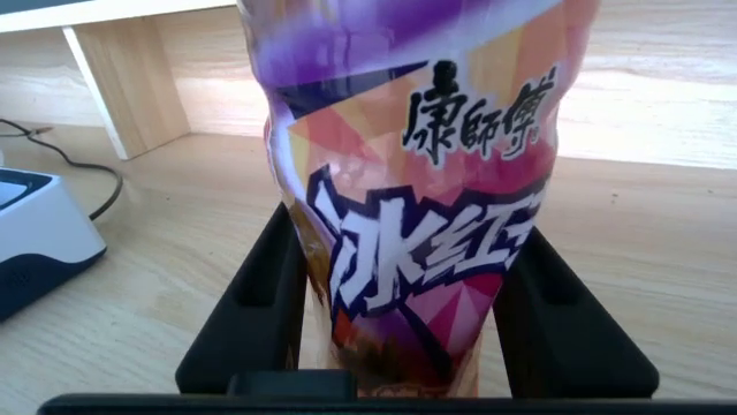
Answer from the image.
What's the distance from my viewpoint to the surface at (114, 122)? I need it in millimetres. Approx. 457 mm
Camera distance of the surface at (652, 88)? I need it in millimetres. Approx. 309 mm
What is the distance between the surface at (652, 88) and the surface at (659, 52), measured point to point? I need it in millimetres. Approx. 28 mm
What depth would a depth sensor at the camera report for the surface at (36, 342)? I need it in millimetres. Approx. 219 mm
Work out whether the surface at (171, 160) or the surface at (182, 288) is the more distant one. The surface at (171, 160)
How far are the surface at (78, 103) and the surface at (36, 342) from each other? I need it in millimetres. Approx. 563 mm
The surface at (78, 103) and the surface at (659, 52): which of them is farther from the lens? The surface at (78, 103)
